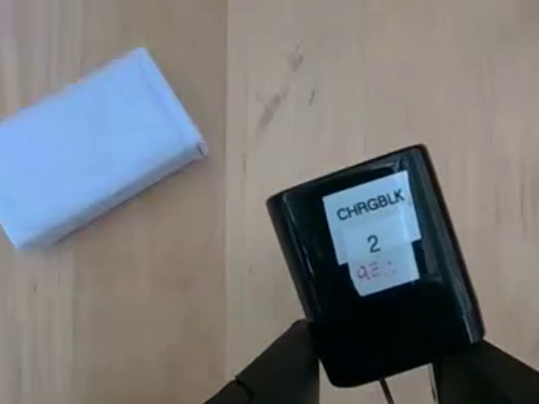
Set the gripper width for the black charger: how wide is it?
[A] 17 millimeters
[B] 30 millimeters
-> B
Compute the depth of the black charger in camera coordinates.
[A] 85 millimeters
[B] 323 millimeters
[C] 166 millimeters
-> A
